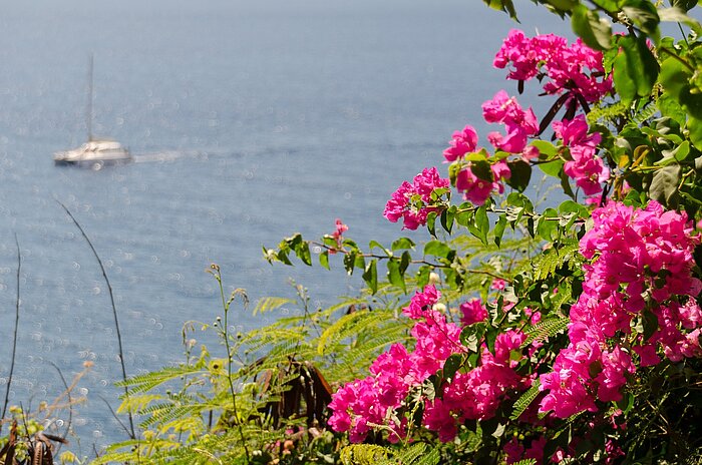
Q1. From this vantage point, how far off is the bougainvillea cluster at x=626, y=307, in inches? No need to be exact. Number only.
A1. 92

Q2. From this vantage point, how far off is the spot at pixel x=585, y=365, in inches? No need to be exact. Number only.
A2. 96

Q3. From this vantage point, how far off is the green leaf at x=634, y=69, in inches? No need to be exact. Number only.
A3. 79

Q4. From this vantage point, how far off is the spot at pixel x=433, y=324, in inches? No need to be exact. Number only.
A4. 115

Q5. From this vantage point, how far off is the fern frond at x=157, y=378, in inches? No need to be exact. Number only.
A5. 129

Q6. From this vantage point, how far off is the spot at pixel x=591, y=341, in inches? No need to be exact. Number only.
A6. 96

